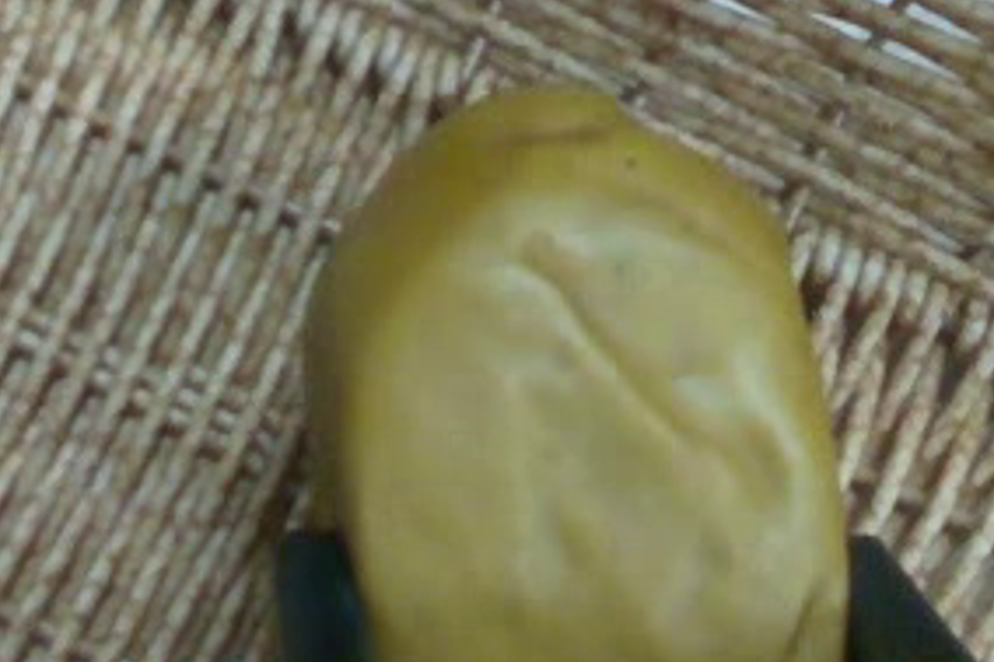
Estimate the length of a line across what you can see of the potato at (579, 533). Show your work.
Physical span ≈ 4.0 cm
Edges: (346, 552), (845, 513)
Span in pixels = √((845 - 346)² + (552 - 513)²) = 501 px
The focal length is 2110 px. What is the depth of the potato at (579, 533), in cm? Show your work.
Depth = focal length × physical span / span in pixels = 2110 × 4.0 / 501 = 16.8 cm
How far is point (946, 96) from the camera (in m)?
0.242
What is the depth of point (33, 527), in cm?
25.2
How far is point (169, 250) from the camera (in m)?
0.259
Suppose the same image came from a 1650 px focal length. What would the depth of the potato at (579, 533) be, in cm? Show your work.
Depth = focal length × physical span / span in pixels = 1650 × 4.0 / 501 = 13.2 cm
